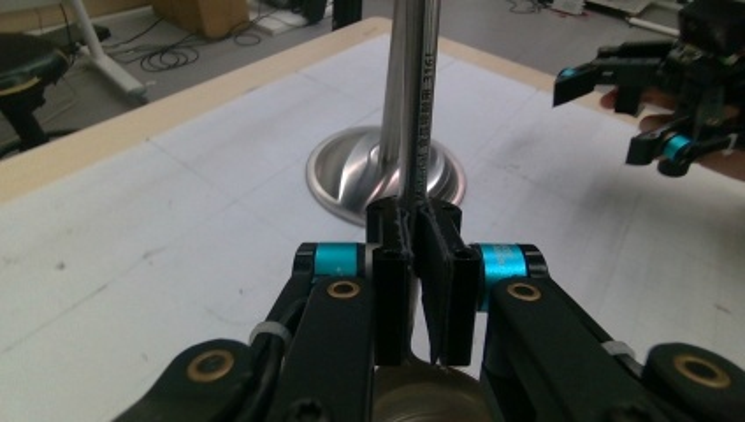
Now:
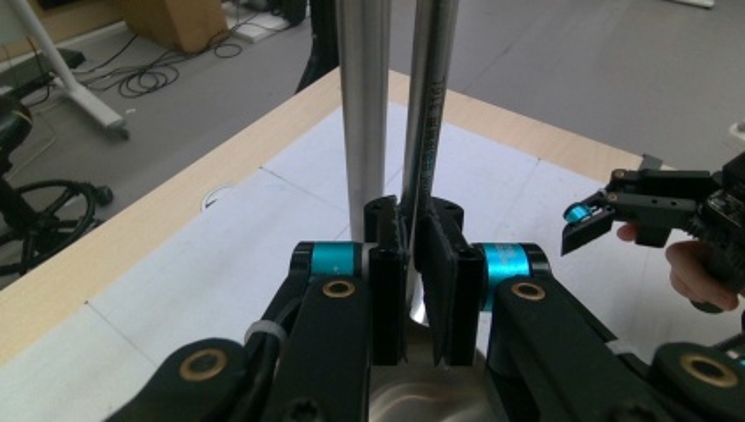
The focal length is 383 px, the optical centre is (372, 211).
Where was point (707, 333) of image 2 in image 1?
[670, 204]
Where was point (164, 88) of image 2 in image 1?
[183, 67]
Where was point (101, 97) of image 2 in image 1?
[124, 67]
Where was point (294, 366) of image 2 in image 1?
on the gripper
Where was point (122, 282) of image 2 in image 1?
[176, 129]
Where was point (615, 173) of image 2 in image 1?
[601, 49]
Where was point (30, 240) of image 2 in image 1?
hidden
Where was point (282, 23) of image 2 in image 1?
[301, 20]
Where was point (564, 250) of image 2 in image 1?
[555, 101]
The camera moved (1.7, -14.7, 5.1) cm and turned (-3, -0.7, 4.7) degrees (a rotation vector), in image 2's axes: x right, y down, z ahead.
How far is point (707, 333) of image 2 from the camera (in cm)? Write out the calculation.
In image 1: (670, 204)
Lens distortion: small
Corrected for the turn = (670, 204) rotated by (3, 0.7, -4.7) degrees = (676, 159)
Parallax in y = 159 - 333 = -174 px
Pixels from centre = 159 - 211 = -52 px
Depth = (focal length * move down - pixels from centre * move ahead) / parallax = (383 * (-14.7) - (-52) * 5.1) / (-174) = (-5630.1 - (-265.2)) / (-174) = -5364.9 / (-174) = 30.8 cm
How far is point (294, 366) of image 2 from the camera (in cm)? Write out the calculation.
In image 1: it moves with the camera, so can't triangulate
Depth by eye ≈ 5.1 cm
